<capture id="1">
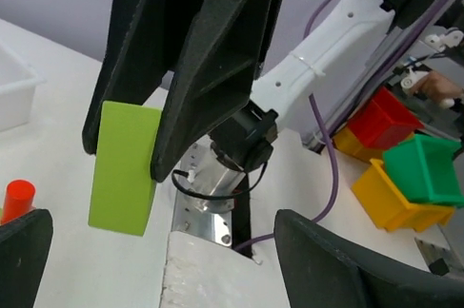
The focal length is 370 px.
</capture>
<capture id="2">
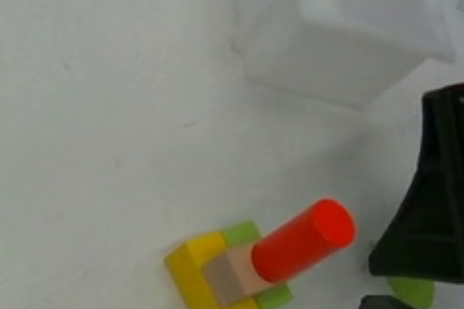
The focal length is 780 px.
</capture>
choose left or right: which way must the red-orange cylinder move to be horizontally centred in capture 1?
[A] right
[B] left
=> A
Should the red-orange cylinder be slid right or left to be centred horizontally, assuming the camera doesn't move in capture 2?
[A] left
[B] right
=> A
